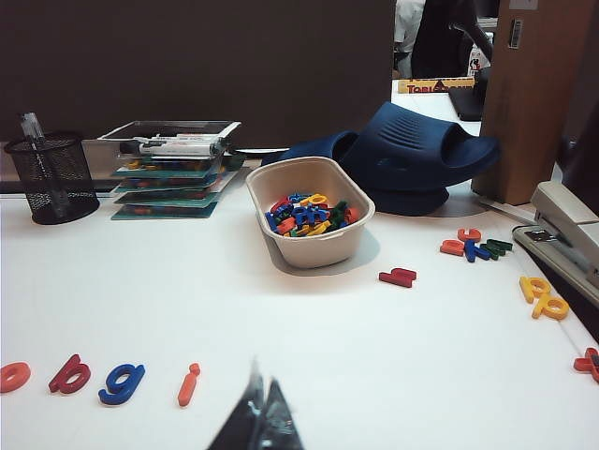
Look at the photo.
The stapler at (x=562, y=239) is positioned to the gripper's right.
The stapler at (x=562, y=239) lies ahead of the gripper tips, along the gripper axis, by 298 mm.
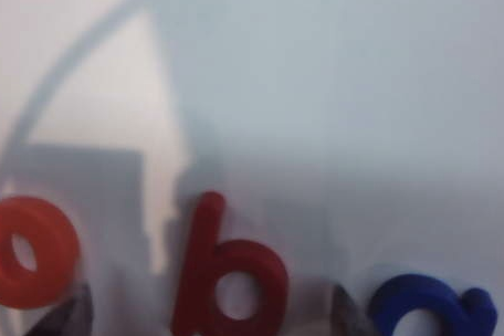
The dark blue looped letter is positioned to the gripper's right.
